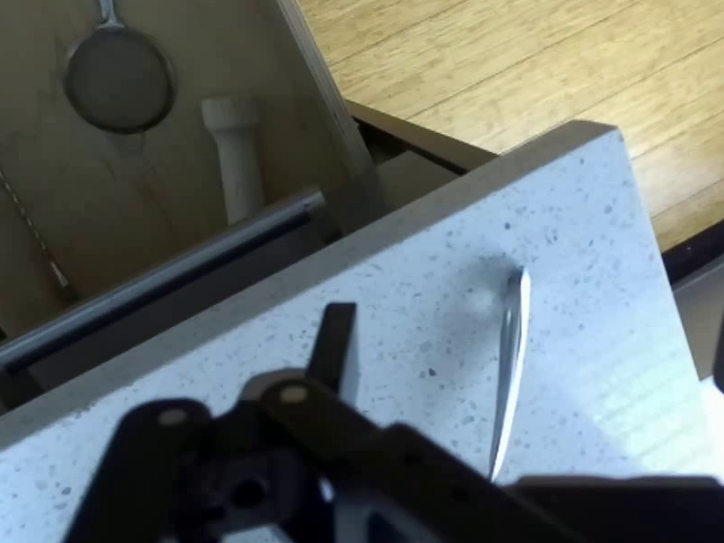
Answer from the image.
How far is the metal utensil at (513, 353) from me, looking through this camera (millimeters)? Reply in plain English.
Around 276 mm.

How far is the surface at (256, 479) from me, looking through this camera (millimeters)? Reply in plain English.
Around 117 mm.

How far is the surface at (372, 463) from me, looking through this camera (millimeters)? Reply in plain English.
Around 91 mm.

